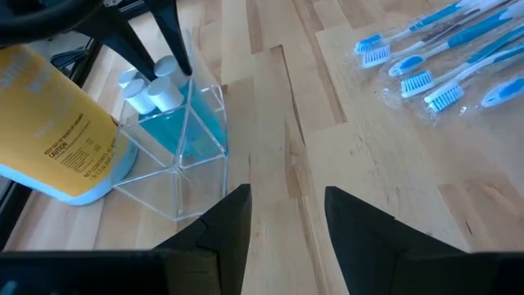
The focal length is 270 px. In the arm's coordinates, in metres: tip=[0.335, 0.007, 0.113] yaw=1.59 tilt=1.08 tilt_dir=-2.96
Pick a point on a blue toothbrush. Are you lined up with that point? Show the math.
Blue toothbrush: at (492, 24)
Going straight down, the gripper lands at: (325, 270)
Offset right in the image: about 0.193 m
Offset up in the image: about 0.197 m
Image right, in the arm's axes = (cos(yaw), sin(yaw)) = (cos(1.59), sin(1.59)) = (-0.019, 1.000)
Image up, in the arm's axes = (-sin(yaw), cos(yaw)) = (-1.000, -0.019)
Move = offset right * image right + offset up * image up = 0.193 * (-0.019, 1.000) + 0.197 * (-1.000, -0.019) = (-0.201, 0.189) m
New position = tip + move = (0.335, 0.007) + (-0.201, 0.189) = (0.134, 0.196) m
Distance to move = sqrt((-0.201)^2 + 0.189^2) = 0.276 m
Lined up (within 0.02 m)? 0.276 >= 0.02, so no
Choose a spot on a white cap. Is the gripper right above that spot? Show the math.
White cap: at (135, 97)
Going straight down, the gripper lands at: (325, 270)
Offset right in the image: about -0.117 m
Offset up in the image: about 0.112 m
Image right, in the arm's axes = (cos(yaw), sin(yaw)) = (cos(1.59), sin(1.59)) = (-0.019, 1.000)
Image up, in the arm's axes = (-sin(yaw), cos(yaw)) = (-1.000, -0.019)
Move = offset right * image right + offset up * image up = -0.117 * (-0.019, 1.000) + 0.112 * (-1.000, -0.019) = (-0.110, -0.119) m
New position = tip + move = (0.335, 0.007) + (-0.110, -0.119) = (0.225, -0.112) m
Distance to move = sqrt((-0.110)^2 + (-0.119)^2) = 0.162 m
Lined up (within 0.02 m)? 0.162 >= 0.02, so no
